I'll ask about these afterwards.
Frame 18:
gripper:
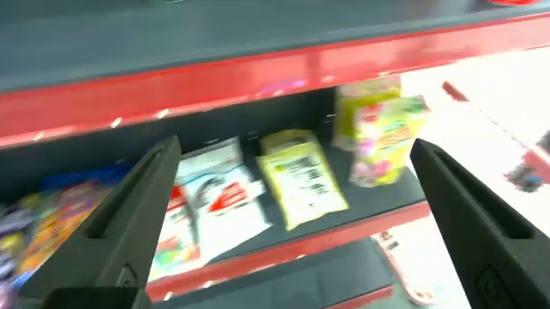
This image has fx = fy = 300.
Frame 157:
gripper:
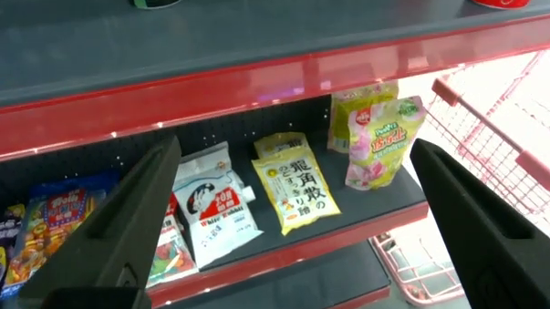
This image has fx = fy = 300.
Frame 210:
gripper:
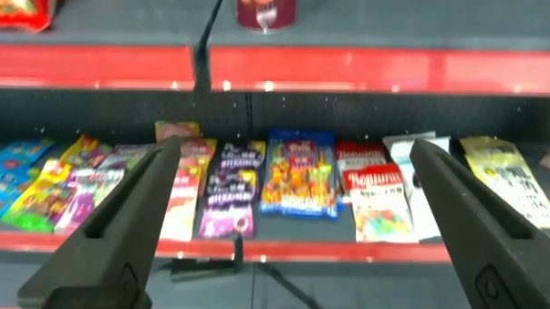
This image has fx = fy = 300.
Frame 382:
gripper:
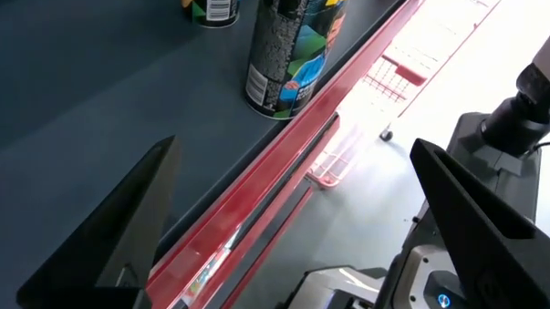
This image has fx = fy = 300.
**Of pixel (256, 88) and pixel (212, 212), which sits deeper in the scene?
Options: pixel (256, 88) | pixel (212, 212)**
pixel (256, 88)

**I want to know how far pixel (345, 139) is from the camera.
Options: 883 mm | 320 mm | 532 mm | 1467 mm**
1467 mm

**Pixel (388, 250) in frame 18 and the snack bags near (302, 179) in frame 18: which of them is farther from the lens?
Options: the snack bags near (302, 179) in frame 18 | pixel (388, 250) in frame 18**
pixel (388, 250) in frame 18

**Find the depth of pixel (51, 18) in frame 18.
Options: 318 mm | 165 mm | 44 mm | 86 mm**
318 mm

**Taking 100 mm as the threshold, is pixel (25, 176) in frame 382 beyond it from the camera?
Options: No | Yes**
Yes

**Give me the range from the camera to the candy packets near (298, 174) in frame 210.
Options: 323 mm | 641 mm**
641 mm

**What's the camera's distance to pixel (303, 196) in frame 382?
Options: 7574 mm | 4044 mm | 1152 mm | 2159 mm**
1152 mm

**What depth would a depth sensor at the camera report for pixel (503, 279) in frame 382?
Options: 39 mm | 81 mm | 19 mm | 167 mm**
81 mm

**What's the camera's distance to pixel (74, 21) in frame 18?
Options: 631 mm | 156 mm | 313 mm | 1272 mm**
313 mm

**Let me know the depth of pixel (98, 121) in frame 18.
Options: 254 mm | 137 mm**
254 mm

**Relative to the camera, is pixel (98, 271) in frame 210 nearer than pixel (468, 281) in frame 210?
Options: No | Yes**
Yes

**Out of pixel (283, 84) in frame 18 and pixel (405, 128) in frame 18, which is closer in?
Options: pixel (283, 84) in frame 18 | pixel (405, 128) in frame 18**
pixel (283, 84) in frame 18

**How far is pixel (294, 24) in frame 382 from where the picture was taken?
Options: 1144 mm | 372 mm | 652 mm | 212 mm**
212 mm

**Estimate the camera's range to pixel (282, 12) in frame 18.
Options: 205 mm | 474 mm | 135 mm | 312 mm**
312 mm

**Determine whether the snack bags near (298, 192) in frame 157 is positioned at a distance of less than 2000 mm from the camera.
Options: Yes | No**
Yes

